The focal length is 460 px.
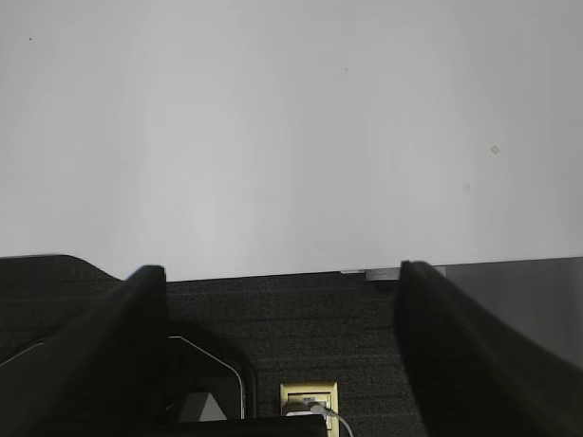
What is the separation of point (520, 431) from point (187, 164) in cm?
29.9

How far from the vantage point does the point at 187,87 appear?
0.344m

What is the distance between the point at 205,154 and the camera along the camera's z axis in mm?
338

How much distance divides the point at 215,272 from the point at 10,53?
0.730 ft

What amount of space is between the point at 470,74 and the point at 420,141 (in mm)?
68

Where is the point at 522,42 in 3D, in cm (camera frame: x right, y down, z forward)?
(18.1, -13.9, 36.4)

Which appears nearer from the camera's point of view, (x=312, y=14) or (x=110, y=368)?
(x=110, y=368)

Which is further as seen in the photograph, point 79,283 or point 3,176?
point 79,283

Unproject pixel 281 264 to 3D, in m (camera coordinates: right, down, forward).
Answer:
(-0.007, 0.033, 0.330)

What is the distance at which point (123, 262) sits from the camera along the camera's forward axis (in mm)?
324

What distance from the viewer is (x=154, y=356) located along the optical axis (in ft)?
0.358

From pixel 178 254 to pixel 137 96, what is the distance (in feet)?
0.398

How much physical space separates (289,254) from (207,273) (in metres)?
0.059

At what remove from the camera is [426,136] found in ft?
1.147

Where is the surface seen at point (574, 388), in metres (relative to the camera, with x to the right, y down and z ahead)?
(0.041, 0.024, 0.069)

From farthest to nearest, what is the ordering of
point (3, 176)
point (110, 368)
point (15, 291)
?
point (15, 291) → point (3, 176) → point (110, 368)

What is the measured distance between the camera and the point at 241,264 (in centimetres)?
32.9

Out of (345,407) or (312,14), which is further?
(345,407)

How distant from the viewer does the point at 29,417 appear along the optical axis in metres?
0.062

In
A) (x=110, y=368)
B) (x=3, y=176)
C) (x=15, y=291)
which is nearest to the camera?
(x=110, y=368)

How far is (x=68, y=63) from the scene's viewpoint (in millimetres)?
343

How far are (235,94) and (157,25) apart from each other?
0.264 feet

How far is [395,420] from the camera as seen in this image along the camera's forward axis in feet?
3.737
